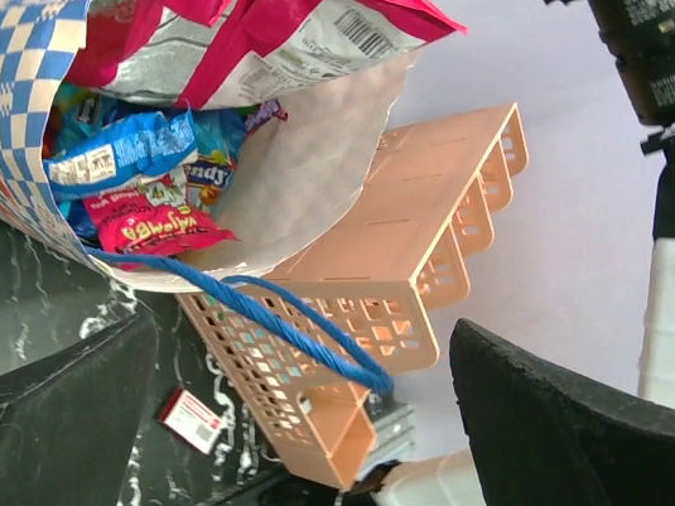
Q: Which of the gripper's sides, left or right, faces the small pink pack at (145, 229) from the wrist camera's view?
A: left
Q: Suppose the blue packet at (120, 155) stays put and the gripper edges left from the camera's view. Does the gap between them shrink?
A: yes
